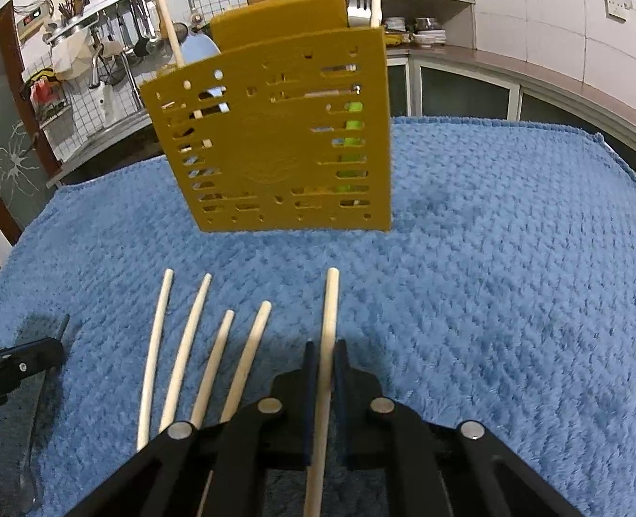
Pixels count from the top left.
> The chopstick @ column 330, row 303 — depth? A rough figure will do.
about 15cm
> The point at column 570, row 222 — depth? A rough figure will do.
about 17cm
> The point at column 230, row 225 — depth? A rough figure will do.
about 22cm
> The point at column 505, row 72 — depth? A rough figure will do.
about 67cm
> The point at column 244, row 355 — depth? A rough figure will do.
about 14cm
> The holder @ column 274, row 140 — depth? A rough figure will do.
about 16cm
